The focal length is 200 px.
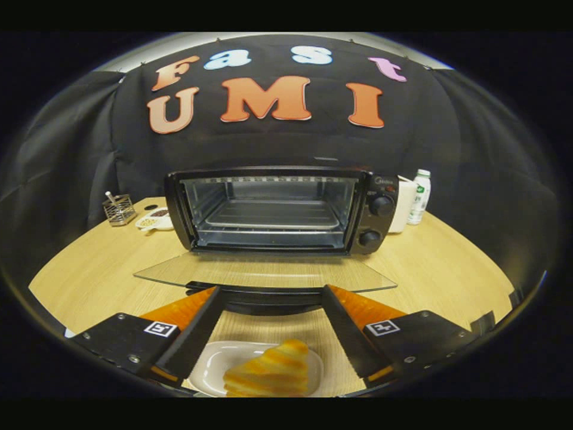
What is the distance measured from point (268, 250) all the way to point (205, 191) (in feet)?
0.600

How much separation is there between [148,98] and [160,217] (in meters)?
0.768

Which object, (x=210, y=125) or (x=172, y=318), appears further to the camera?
(x=210, y=125)

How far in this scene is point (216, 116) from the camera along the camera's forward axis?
695 millimetres

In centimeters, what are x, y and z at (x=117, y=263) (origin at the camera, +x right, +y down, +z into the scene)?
(-36.6, 11.6, 29.2)

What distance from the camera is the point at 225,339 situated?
185mm

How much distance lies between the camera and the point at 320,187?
0.485 meters

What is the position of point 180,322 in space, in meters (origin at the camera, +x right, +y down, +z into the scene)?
(-0.059, 0.069, 0.081)

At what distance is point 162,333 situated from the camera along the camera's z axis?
0.196ft

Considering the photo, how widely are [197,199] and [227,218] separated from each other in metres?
0.071

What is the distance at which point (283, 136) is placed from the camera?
2.431 feet

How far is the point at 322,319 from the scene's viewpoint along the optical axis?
0.228 m

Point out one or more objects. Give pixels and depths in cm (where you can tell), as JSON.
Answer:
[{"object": "white dish", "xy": [156, 221], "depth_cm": 47.9}, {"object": "small wire basket", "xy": [118, 208]}, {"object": "wooden table", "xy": [91, 280]}, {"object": "black toaster oven", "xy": [282, 208], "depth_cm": 42.3}, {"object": "small white bottle", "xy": [421, 196], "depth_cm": 44.1}, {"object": "golden layered pastry", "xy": [270, 373]}]

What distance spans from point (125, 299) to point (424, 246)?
66.0 cm

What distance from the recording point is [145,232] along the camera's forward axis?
439 millimetres

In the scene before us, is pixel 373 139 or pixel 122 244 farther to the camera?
pixel 373 139

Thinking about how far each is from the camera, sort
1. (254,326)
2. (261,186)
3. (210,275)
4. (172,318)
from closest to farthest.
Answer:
(172,318)
(254,326)
(210,275)
(261,186)

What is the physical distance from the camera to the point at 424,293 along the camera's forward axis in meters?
0.257
